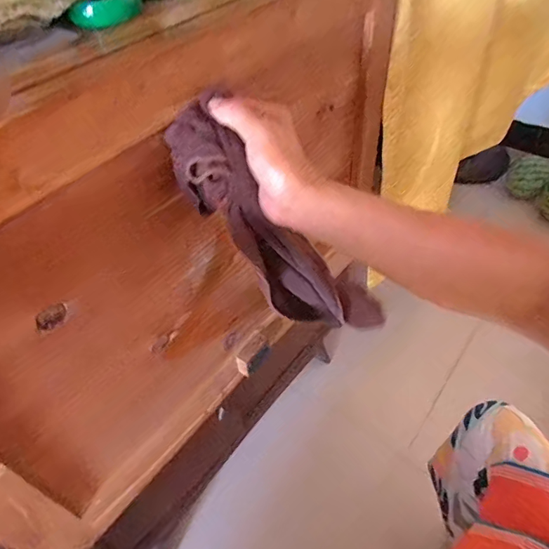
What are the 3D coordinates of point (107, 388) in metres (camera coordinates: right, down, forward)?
(-0.186, 0.127, 0.484)

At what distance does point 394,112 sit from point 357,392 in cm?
77.4

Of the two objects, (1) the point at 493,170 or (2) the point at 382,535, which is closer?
(2) the point at 382,535

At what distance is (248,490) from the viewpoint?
1094 mm

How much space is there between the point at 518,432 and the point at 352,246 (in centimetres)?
44.7

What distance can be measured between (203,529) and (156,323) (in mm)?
752

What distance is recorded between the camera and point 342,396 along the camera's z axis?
1.209 metres

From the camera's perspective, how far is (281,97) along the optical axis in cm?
46.5

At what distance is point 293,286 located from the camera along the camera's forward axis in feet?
1.837

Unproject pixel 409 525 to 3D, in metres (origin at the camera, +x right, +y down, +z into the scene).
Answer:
(0.344, 0.640, 1.109)

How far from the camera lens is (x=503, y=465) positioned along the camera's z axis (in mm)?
585

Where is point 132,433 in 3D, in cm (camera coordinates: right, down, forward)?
(-17.9, 20.0, 54.7)

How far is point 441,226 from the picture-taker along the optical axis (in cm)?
33.1

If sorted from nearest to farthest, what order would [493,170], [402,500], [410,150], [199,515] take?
1. [410,150]
2. [199,515]
3. [402,500]
4. [493,170]

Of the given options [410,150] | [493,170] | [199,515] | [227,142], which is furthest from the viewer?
[493,170]

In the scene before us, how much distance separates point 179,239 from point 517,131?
6.094 feet

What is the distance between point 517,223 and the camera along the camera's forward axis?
1.697 m

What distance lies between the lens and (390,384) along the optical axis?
1.194 metres

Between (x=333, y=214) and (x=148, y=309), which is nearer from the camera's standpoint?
(x=333, y=214)

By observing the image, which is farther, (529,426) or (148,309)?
(529,426)

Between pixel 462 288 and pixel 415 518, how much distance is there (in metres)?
1.012

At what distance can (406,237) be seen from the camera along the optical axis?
34.1 cm

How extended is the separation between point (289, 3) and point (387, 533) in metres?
1.182
